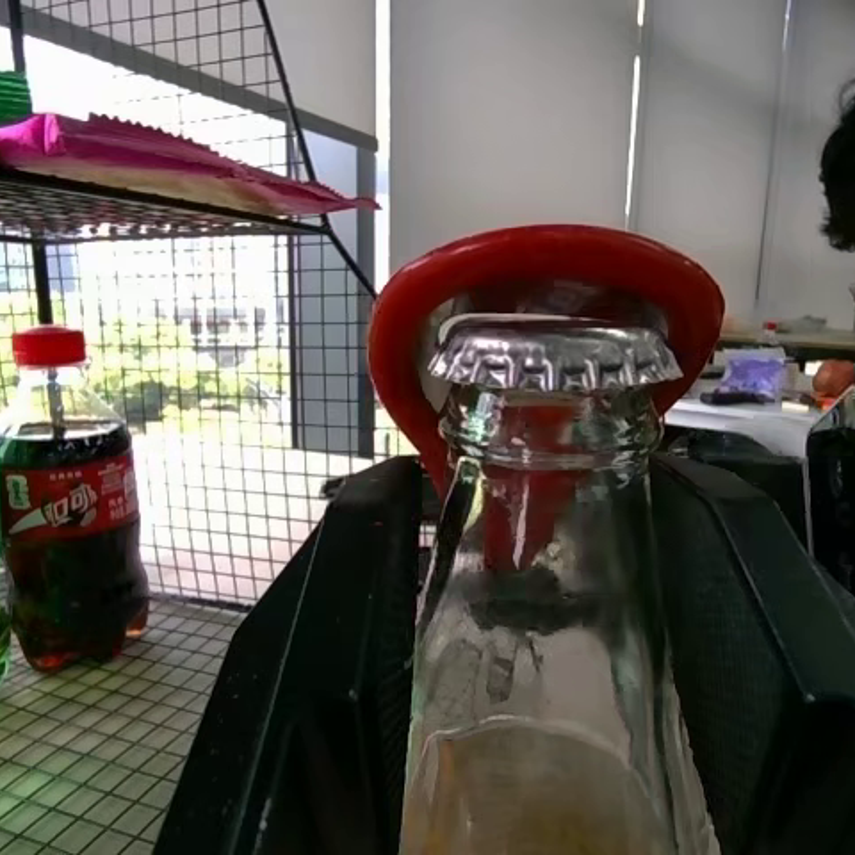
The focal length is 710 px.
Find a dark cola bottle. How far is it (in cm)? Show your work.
Position in the image: (70, 508)
Opposite edges: (51, 327), (85, 658)
Apparent size = √((85 - 51)² + (658 - 327)²) = 333 px
True size ≈ 15.5 cm
Depth = focal length · true size / apparent size = 710 · 15.5 / 333 = 33.0 cm
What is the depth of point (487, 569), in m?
0.092
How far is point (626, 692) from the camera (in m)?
0.089
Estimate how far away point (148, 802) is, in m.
0.244
